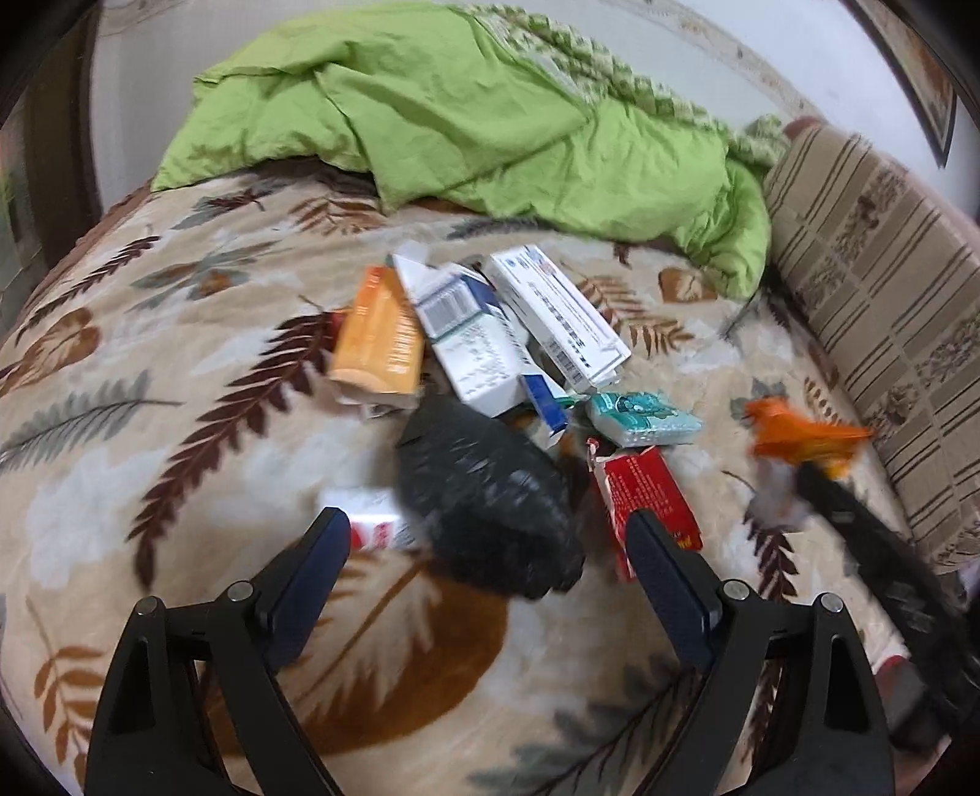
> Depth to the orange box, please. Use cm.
about 19.5 centimeters
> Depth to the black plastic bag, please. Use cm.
about 15.2 centimeters
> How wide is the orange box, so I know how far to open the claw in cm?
about 4.9 centimeters
